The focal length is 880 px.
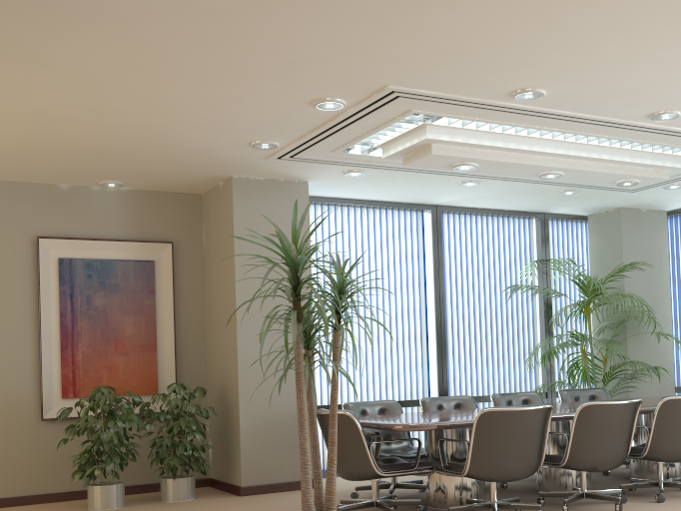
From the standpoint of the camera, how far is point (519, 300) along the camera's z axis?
1088 centimetres

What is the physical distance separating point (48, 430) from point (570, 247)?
671 cm

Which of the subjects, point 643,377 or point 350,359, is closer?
point 350,359

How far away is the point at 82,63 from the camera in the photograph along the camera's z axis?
18.0 feet

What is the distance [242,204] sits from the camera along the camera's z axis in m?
8.58

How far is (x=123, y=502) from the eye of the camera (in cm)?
783

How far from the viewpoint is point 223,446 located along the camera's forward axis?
8680 mm

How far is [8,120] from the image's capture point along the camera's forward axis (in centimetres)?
662

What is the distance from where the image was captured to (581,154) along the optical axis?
767 centimetres

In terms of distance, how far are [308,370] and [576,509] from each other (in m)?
3.26

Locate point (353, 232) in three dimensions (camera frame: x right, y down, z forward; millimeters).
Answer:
(155, -257, 9964)

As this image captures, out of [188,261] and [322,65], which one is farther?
[188,261]

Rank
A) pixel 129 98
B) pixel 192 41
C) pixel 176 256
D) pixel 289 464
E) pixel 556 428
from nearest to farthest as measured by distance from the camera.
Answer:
pixel 192 41 → pixel 129 98 → pixel 556 428 → pixel 289 464 → pixel 176 256

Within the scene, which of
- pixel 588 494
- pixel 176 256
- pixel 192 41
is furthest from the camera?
pixel 176 256

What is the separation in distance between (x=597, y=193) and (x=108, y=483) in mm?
6025

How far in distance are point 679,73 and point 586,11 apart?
1385mm

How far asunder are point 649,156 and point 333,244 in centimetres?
350

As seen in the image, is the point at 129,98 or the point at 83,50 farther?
the point at 129,98

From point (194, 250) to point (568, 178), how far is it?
152 inches

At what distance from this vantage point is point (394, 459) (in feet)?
23.2

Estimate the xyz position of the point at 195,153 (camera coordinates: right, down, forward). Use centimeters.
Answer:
(-123, -86, 769)

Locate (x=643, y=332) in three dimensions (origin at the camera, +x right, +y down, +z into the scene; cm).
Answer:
(377, 96, 1073)

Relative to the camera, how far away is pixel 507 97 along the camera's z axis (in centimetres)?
629
